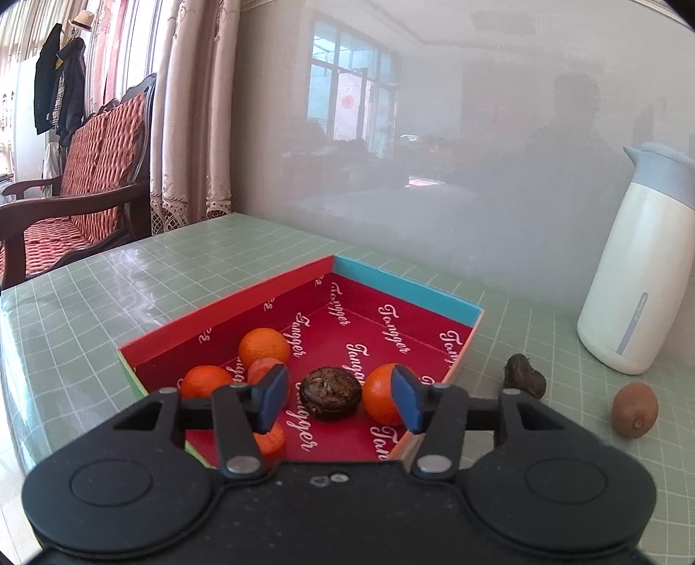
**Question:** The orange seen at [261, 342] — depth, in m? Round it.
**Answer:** 0.23 m

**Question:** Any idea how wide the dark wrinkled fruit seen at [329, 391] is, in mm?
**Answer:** 43 mm

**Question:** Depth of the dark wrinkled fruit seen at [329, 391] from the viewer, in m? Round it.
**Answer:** 0.21 m

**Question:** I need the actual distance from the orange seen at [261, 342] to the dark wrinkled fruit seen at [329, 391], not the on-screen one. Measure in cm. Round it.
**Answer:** 6 cm

